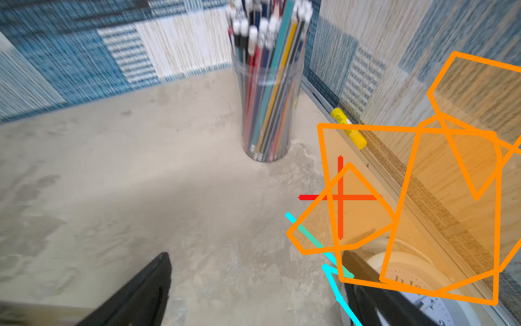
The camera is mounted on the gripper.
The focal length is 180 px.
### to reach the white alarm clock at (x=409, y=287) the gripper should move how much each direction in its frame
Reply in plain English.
Your fingertips get to the white alarm clock at (x=409, y=287) if you move the hand 15.0 centimetres right, 9.9 centimetres down and 4.9 centimetres forward.

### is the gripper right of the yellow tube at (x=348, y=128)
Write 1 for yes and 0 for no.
0

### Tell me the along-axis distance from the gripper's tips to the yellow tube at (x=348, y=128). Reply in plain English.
The approach-axis offset between the TCP and the yellow tube at (x=348, y=128) is 29.4 centimetres.

